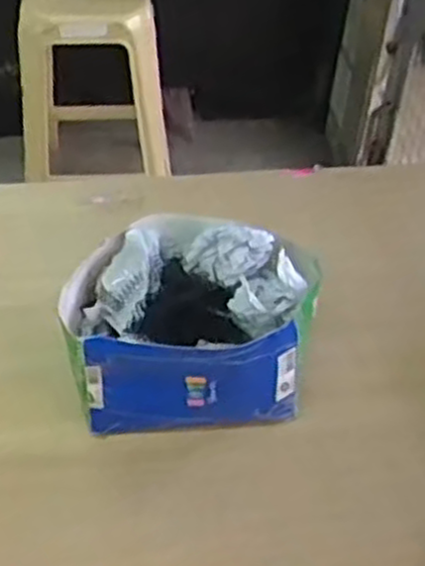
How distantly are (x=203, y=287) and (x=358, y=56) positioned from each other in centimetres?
177.8

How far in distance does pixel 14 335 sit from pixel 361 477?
46.2cm

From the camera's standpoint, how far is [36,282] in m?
1.020

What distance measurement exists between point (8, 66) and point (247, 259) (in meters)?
2.063

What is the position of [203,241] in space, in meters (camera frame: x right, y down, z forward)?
(-0.010, -0.043, 0.824)

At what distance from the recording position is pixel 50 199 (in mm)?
1105

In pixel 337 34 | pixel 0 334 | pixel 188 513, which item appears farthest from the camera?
pixel 337 34

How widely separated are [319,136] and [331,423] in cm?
205.1

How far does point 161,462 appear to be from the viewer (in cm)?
80.8

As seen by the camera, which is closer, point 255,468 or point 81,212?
point 255,468

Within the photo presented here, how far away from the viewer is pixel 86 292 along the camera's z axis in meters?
0.834

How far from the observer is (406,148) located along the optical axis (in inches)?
90.32

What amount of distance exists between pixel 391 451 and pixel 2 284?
0.534m

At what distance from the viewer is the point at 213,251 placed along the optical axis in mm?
820

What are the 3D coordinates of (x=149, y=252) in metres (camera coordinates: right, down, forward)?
(-0.068, -0.032, 0.842)

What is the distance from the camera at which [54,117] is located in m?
2.578

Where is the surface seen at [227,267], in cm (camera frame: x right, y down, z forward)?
(1.5, -1.6, 82.2)

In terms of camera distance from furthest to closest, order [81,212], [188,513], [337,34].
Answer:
[337,34]
[81,212]
[188,513]

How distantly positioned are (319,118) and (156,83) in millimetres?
602

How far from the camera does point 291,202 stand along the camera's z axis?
4.344 ft

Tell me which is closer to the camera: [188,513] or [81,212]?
[188,513]

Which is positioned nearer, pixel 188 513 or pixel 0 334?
pixel 188 513

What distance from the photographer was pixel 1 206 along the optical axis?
108.4 cm
